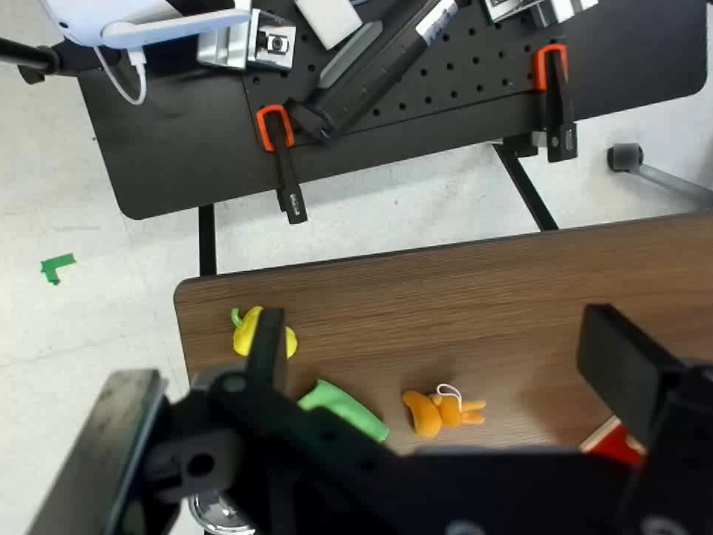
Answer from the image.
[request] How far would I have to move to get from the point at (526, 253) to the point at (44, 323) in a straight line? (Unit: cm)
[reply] Approximately 113.1 centimetres.
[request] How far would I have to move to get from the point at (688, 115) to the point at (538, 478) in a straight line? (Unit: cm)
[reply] Approximately 144.9 centimetres.
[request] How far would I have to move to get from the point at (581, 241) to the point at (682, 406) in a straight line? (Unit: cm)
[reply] Approximately 53.0 centimetres.
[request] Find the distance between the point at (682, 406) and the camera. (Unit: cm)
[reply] Approximately 10.0 centimetres.
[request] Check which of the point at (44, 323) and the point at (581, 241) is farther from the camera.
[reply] The point at (44, 323).
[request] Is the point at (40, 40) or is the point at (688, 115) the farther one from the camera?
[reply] The point at (688, 115).
